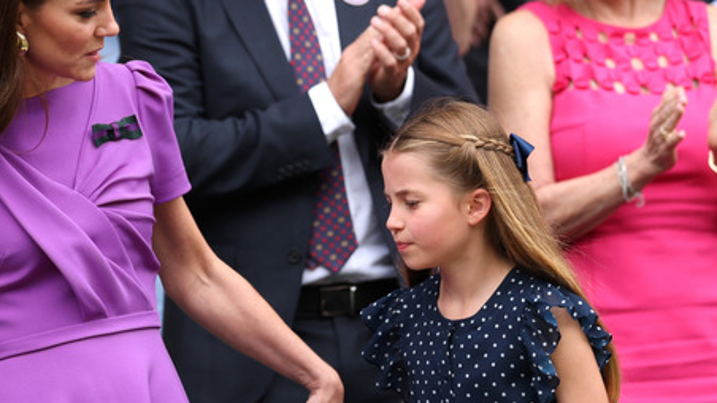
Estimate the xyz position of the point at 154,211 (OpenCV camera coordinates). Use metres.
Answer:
(-0.37, 0.02, 6.02)

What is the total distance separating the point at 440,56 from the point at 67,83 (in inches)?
98.9

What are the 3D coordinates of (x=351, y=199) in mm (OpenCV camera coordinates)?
(-17, -6, 7771)

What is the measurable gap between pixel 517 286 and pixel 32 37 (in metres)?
1.24

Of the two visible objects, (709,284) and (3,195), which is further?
(709,284)

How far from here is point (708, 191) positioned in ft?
27.6

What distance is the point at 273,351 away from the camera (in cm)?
617

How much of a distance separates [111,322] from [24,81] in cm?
44

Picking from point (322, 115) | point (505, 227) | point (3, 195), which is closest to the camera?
point (3, 195)

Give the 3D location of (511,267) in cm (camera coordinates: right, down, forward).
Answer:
(30, 13, 643)

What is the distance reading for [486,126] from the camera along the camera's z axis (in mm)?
6645

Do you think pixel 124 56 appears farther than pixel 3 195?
Yes

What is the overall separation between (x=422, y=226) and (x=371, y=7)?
1.83 metres

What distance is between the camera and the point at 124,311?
18.3 feet

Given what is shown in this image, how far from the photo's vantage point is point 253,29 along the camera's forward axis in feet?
25.7

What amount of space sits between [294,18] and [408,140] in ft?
5.04

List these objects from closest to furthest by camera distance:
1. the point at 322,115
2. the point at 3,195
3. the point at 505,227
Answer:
the point at 3,195 < the point at 505,227 < the point at 322,115

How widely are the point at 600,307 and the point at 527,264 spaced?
1921mm

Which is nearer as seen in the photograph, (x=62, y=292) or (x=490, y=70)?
(x=62, y=292)

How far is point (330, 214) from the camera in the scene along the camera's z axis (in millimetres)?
7682

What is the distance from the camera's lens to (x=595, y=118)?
8.36 metres

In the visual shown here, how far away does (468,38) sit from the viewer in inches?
400

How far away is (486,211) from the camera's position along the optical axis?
6.41 metres
